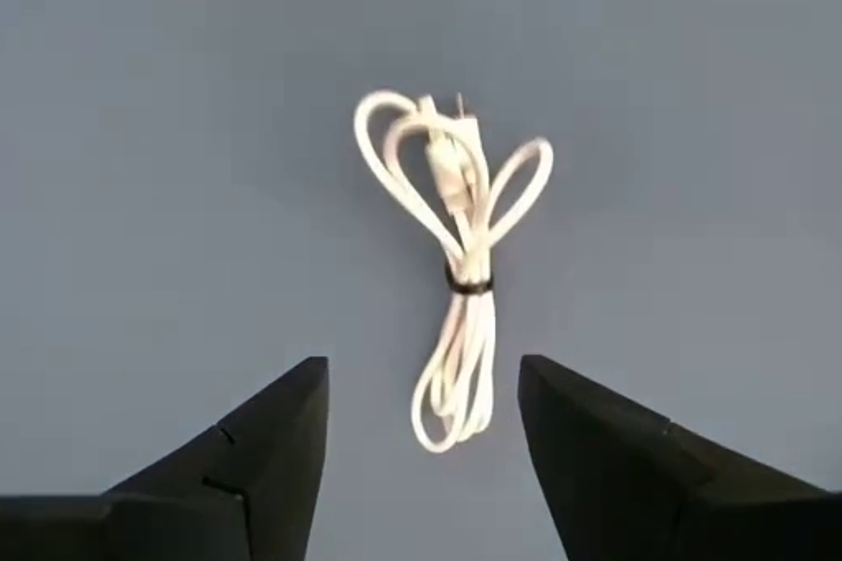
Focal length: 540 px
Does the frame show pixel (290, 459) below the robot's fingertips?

Yes.

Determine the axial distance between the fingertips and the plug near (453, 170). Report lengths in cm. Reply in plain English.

Along the gripper's pointing direction, the plug near (453, 170) lies ahead of the fingertips by 4.9 cm.

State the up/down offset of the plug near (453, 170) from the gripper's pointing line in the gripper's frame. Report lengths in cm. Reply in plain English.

The vertical component of the plug near (453, 170)'s offset from the gripper axis, in the wrist image, is 3.6 cm up.

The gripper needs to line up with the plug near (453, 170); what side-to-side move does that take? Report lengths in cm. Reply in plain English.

In the left-right direction, the plug near (453, 170) is displaced from the claw by 0.8 cm right.

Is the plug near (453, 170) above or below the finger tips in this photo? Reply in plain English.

The plug near (453, 170) appears above the finger tips in the photo.

